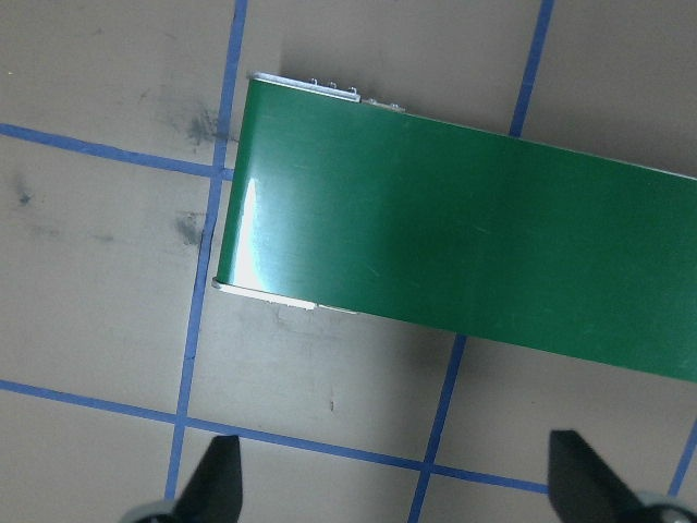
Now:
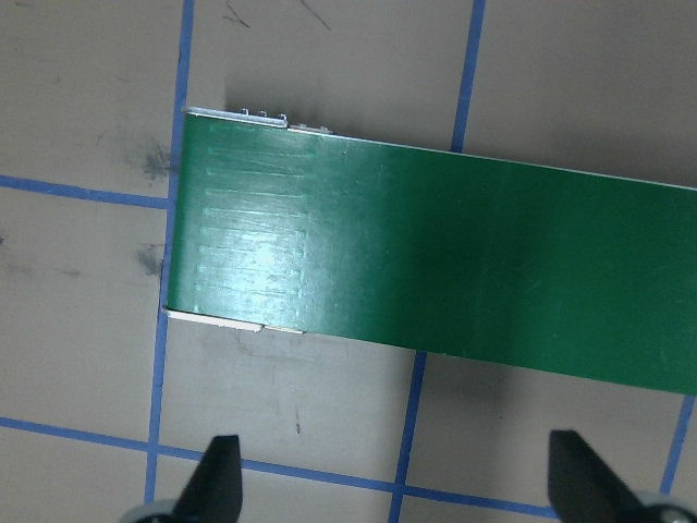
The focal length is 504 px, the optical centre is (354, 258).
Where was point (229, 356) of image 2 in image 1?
[266, 331]
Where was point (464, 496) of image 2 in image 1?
[490, 476]
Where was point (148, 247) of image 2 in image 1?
[188, 216]
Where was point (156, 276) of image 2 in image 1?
[195, 246]
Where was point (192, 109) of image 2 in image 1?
[259, 75]
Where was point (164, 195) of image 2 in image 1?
[209, 162]
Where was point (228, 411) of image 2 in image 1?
[261, 386]
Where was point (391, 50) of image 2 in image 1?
[458, 28]
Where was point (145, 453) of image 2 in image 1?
[172, 425]
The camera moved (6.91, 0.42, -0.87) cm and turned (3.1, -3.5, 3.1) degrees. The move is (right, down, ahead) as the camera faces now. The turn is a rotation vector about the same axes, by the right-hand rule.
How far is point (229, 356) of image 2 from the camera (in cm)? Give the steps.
Same point in image 1: (266, 331)
Lens distortion: small
Corrected for the turn = (266, 331) rotated by (-3.1, 3.5, -3.1) degrees = (302, 362)
Parallax in x = 302 - 229 = 73 px
Pixels from centre = 302 - 354 = -52 px
Depth = (focal length * move right - pixels from centre * move ahead) / parallax = (504 * 6.91 - (-52) * (-0.87)) / 73 = (3482.64 - 45.24) / 73 = 3437.4 / 73 = 47.1 cm
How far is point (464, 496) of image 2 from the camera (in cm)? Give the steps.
Same point in image 1: (490, 476)
Lens distortion: small
Corrected for the turn = (490, 476) rotated by (-3.1, 3.5, -3.1) degrees = (541, 505)
Parallax in x = 541 - 464 = 77 px
Pixels from centre = 541 - 354 = 187 px
Depth = (focal length * move right - pixels from centre * move ahead) / parallax = (504 * 6.91 - 187 * (-0.87)) / 77 = (3482.64 - (-162.69)) / 77 = 3645.33 / 77 = 47.3 cm
